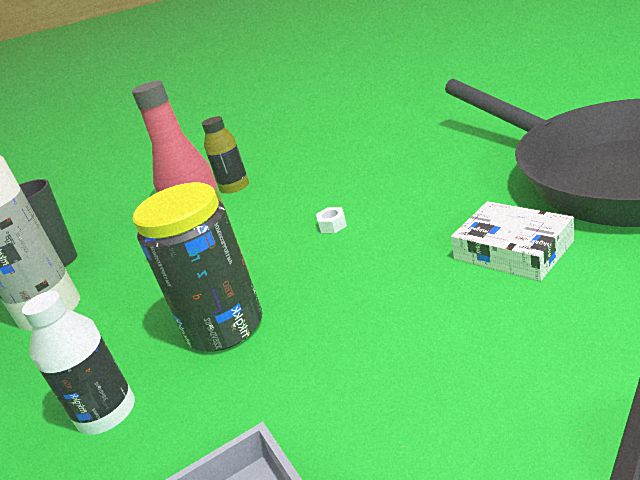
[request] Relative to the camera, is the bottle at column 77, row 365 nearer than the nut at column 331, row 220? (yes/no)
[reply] yes
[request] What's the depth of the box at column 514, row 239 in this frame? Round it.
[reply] About 57 centimeters from the camera.
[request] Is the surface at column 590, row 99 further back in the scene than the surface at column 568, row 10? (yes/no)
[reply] no
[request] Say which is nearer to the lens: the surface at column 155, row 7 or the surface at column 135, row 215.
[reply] The surface at column 135, row 215 is nearer the lens.
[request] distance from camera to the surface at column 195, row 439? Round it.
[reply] I'd say 50 centimeters.
